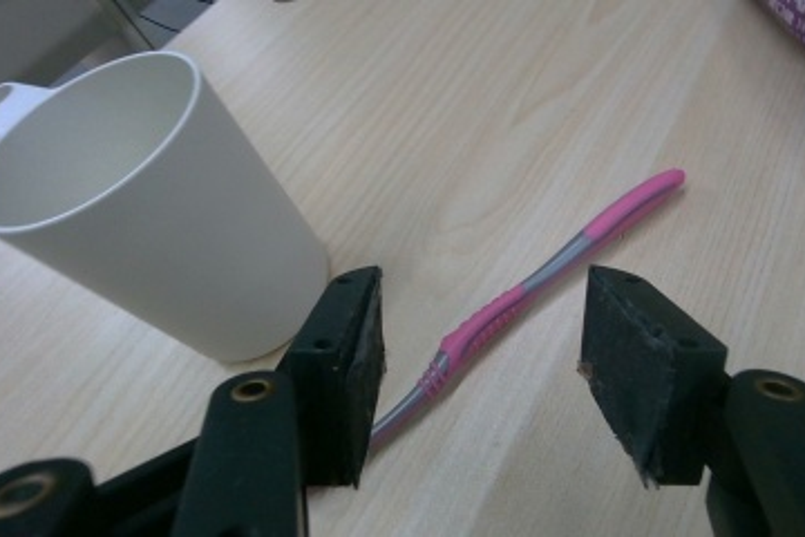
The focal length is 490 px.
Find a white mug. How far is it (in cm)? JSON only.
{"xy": [124, 184], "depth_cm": 12.3}
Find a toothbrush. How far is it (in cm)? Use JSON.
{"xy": [640, 200], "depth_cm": 18.1}
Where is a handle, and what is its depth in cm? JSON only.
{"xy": [7, 101], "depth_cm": 16.9}
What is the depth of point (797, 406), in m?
0.062
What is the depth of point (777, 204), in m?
0.177
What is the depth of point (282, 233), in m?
0.178
